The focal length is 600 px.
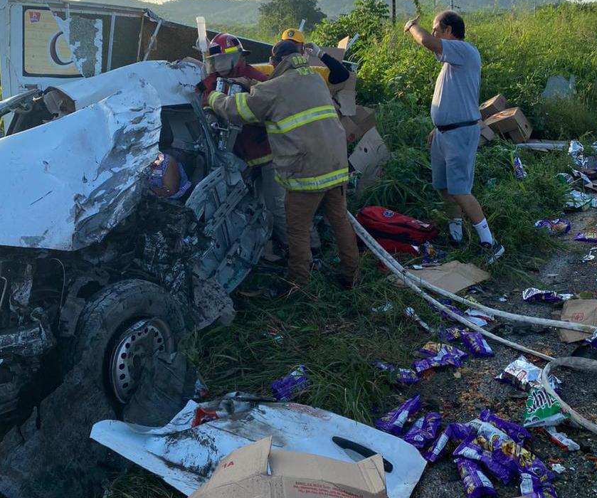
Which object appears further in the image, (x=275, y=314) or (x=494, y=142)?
(x=494, y=142)

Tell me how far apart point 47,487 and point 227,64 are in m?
2.76

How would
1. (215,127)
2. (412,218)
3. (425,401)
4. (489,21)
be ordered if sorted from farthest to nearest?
(489,21), (412,218), (215,127), (425,401)

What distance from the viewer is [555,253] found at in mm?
5052

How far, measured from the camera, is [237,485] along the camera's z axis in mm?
1756

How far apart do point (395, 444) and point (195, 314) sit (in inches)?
53.6

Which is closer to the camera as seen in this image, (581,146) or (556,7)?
(581,146)

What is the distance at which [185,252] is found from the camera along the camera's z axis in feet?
10.8

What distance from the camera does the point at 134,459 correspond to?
2393mm

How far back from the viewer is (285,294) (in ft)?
13.9

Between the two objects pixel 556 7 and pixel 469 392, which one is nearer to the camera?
pixel 469 392

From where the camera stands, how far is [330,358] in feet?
11.3

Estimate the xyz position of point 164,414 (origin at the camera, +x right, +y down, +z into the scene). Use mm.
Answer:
(-654, 807, 2920)

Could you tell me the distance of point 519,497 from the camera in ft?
7.67

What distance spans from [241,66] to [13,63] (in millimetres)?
2232

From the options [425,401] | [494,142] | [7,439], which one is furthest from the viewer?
[494,142]

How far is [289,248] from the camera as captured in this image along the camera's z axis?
4.22 meters

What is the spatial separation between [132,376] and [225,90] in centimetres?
195

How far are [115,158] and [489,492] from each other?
7.36ft

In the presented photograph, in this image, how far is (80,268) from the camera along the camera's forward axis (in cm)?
291

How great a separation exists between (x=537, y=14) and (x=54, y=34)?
11.6m

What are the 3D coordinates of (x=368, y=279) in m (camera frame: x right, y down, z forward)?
(0.52, 0.23, 4.50)

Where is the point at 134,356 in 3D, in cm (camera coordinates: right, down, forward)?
(-79, 52, 288)
